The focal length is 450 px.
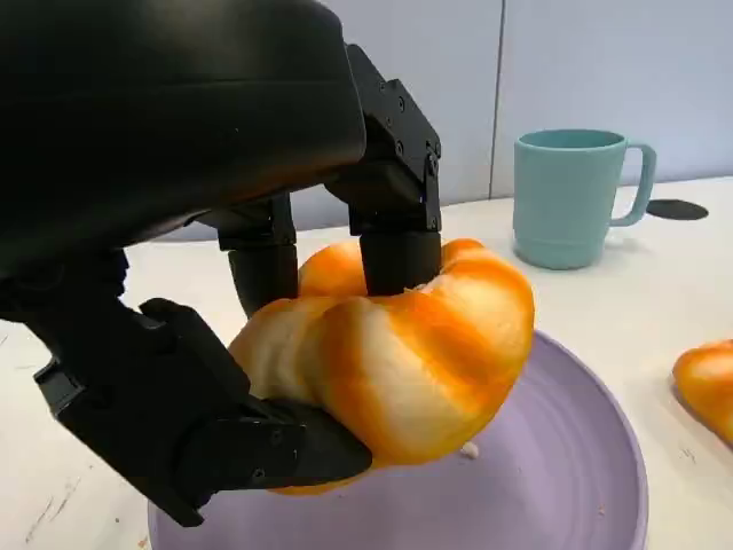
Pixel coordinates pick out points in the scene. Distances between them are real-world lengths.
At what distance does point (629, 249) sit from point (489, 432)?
0.26m

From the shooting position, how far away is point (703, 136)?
0.51 m

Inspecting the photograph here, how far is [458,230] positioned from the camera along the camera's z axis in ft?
1.47

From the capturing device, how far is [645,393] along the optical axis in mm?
237

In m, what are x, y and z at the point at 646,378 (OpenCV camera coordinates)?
(0.152, 0.057, 0.248)

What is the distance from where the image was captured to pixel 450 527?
0.584 feet

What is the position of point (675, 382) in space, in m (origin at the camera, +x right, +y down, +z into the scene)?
(0.164, 0.057, 0.243)

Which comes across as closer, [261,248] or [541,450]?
[261,248]

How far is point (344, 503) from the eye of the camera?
19.0 centimetres

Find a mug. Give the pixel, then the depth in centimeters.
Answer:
(568, 195), 32.9 centimeters

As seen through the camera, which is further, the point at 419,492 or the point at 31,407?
the point at 31,407

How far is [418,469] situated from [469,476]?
0.02 meters

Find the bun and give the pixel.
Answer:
(391, 356)

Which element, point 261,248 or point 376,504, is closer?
point 261,248

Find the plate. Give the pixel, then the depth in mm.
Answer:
(561, 480), 190 mm

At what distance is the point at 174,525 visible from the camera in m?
0.17

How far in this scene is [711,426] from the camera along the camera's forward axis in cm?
21.1

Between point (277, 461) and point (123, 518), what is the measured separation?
148mm

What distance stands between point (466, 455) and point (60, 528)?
7.10 inches

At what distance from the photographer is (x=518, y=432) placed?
8.54 inches
